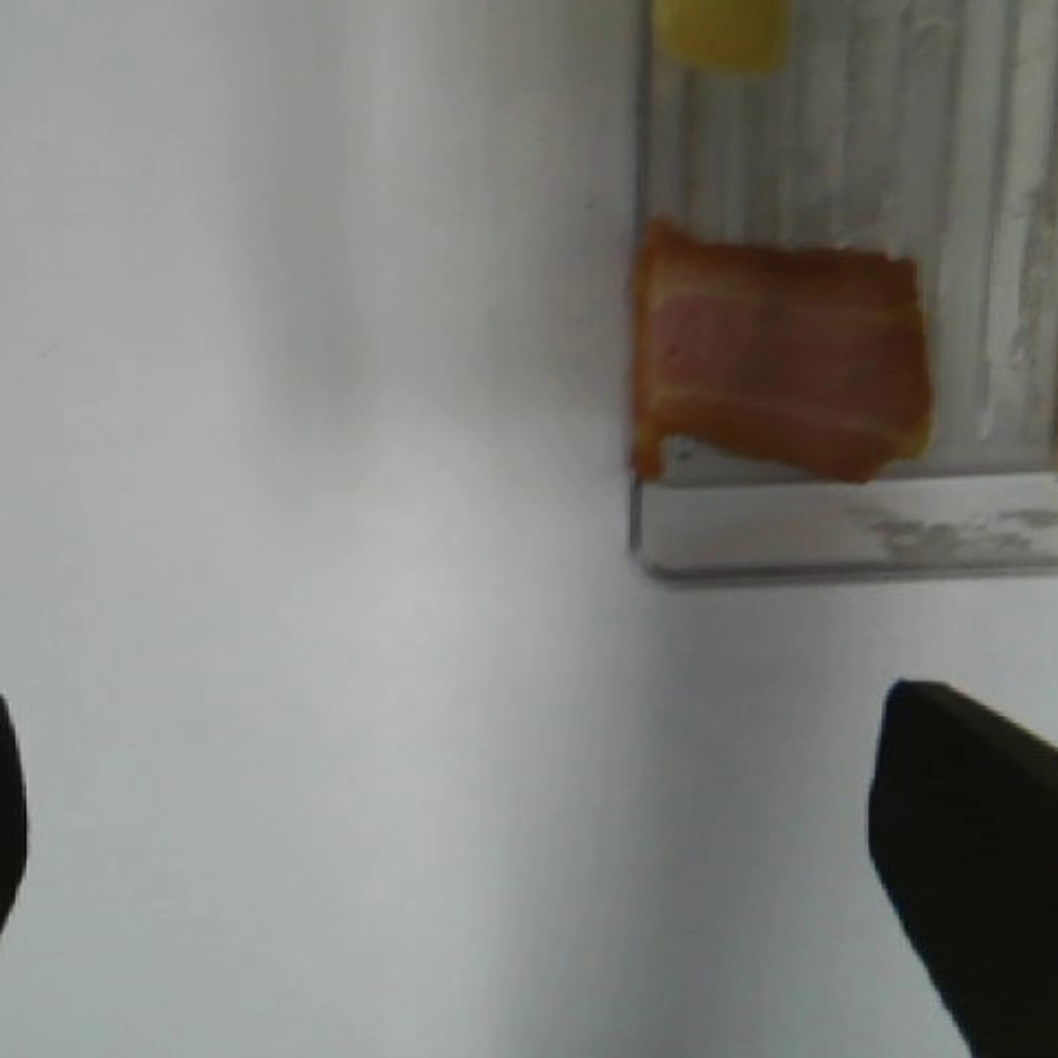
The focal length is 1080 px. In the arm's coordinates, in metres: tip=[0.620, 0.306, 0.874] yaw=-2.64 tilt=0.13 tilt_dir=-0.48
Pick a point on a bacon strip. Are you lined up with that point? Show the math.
Bacon strip: at (776, 353)
Spot straight below the gripper: (481, 469)
Offset right in the picture ≈ 0.065 m
Offset up in the picture ≈ 0.029 m
Picture right, in the arm's axes = (cos(yaw), sin(yaw)) = (cos(-2.64), sin(-2.64)) = (-0.877, -0.481)
Picture up, in the arm's axes = (-sin(yaw), cos(yaw)) = (0.481, -0.877)
Move = offset right × picture right + offset up × picture up = 0.065 × (-0.877, -0.481) + 0.029 × (0.481, -0.877) = (-0.043, -0.057) m
New position = tip + move = (0.620, 0.306) + (-0.043, -0.057) = (0.577, 0.249) m
Length of the move = √((-0.043)² + (-0.057)²) = 0.071 m
Lined up (within 0.02 m)? 0.071 ≥ 0.02, so no
